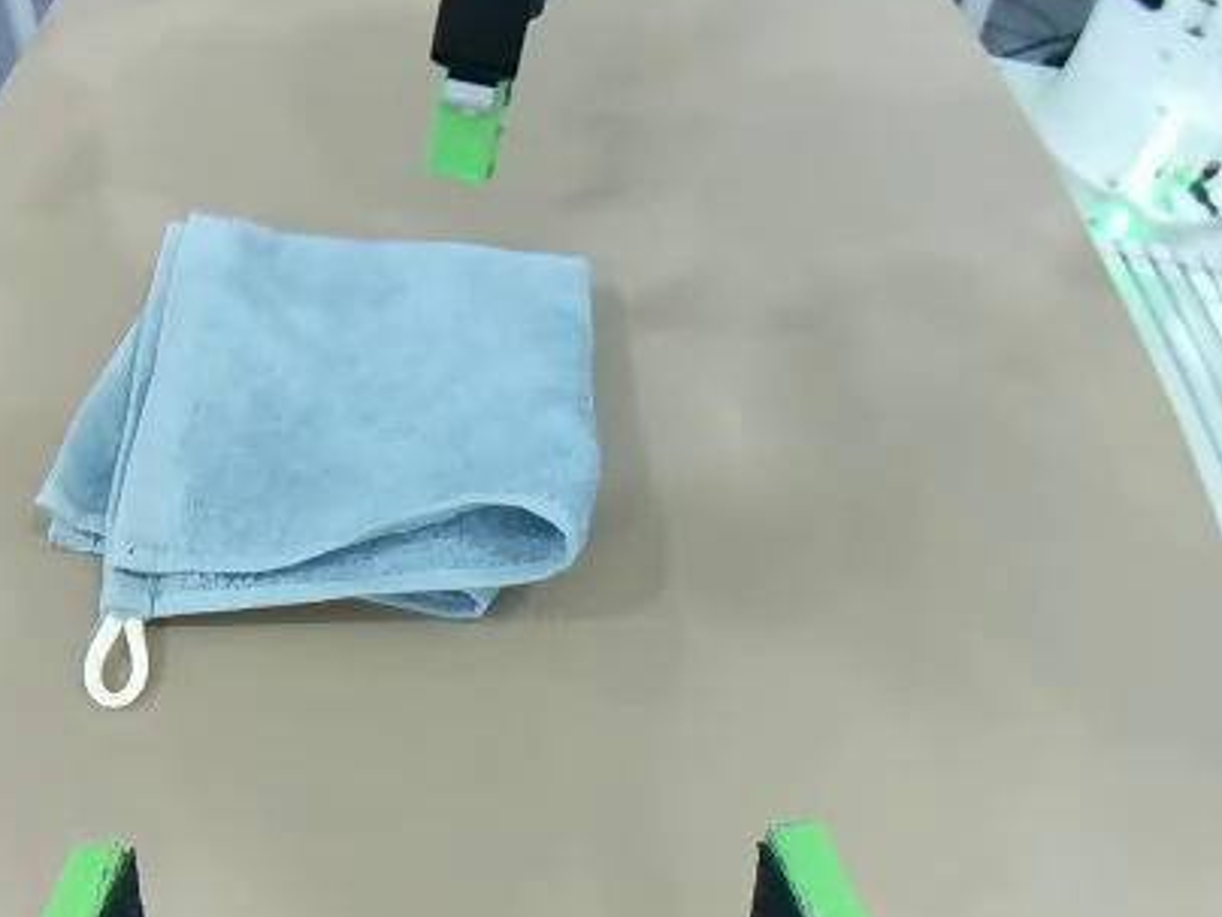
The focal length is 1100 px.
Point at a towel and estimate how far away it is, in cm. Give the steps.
Pixel: (343, 437)
Edges: (41, 490), (593, 352)
Size in the image = sqrt((593 - 41)^2 + (490 - 352)^2) = 569 px
Real size ≈ 21.8 cm
Depth = focal length * real size / size in the image = 1100 * 21.8 / 569 = 42.1 cm
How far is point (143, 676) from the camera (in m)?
0.357
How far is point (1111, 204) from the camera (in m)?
0.708
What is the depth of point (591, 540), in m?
0.389
